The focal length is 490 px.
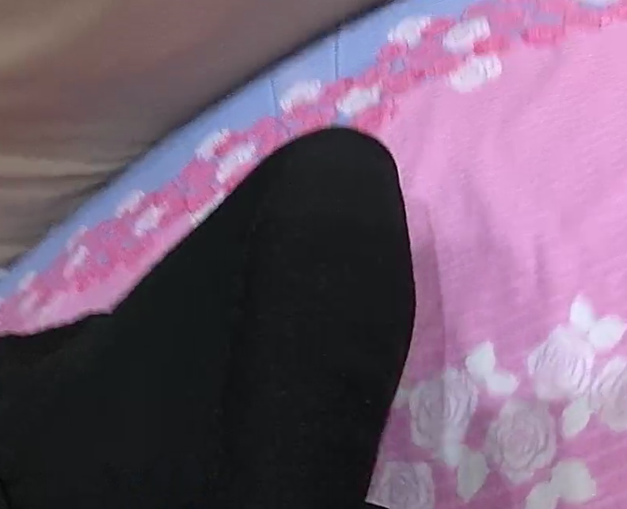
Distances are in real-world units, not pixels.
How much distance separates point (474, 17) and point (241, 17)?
0.648ft

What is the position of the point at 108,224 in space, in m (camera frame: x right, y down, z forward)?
(-0.203, -0.036, 0.459)

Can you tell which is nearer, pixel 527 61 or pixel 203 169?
pixel 527 61

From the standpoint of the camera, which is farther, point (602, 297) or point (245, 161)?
point (245, 161)

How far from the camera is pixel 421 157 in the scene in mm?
244

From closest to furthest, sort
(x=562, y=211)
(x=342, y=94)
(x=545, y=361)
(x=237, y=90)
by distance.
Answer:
1. (x=545, y=361)
2. (x=562, y=211)
3. (x=342, y=94)
4. (x=237, y=90)

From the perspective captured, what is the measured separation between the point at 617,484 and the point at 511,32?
11.20 inches

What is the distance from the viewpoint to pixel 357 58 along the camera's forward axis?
37.8cm

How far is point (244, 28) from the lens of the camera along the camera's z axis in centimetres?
40.7

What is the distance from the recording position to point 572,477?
4.26 inches

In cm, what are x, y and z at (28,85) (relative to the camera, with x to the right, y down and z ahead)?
(-27.0, -17.9, 39.8)

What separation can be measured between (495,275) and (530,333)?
2.9cm

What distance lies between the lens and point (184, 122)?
19.69 inches

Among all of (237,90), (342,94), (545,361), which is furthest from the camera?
(237,90)

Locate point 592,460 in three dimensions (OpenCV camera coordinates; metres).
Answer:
(0.078, 0.052, 0.108)

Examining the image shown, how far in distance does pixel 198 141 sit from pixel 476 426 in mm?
393

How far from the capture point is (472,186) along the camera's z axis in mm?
209

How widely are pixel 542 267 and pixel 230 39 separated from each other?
36.0 centimetres

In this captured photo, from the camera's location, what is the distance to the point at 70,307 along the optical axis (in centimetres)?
38.3

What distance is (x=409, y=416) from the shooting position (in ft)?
0.486

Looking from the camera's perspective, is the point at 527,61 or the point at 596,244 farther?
the point at 527,61

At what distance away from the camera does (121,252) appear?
39.0 cm

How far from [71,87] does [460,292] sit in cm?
41.8
